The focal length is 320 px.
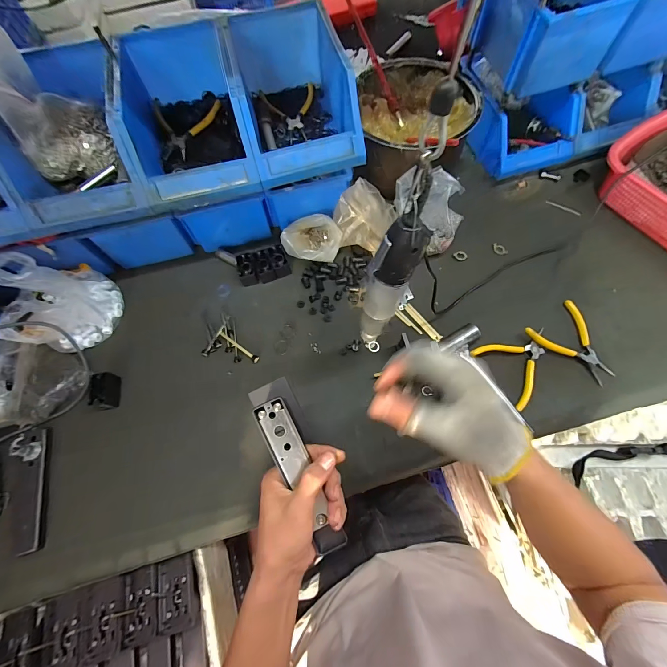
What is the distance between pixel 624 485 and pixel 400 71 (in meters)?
0.855

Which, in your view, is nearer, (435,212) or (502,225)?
(435,212)

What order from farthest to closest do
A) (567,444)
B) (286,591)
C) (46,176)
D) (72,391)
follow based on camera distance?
(567,444), (72,391), (46,176), (286,591)

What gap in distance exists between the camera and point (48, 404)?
1.654ft

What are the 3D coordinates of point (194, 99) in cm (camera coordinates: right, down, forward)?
(-23.9, -40.2, 55.0)

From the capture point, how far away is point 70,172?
463 mm

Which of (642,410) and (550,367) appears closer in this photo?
(550,367)

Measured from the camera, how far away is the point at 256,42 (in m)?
0.502

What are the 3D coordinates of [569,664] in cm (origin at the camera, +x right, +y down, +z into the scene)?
(20.1, 28.1, 27.2)

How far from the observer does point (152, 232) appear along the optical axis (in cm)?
55.7

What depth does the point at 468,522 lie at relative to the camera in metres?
0.785

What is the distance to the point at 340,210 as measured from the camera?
57.7 centimetres

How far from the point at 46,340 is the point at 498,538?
899 mm

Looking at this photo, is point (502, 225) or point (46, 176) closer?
point (46, 176)

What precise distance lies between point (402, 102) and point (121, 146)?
0.503 metres

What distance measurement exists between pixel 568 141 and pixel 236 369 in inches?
29.59

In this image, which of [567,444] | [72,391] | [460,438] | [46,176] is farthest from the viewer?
[567,444]

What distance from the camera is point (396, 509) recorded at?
0.545 m

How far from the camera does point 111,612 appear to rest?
0.424 m

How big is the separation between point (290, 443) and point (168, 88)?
596mm

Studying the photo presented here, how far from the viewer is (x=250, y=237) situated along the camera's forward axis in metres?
0.628

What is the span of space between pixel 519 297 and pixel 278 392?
44.9 cm

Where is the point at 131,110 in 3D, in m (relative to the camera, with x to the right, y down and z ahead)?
(-0.266, -0.293, 0.421)
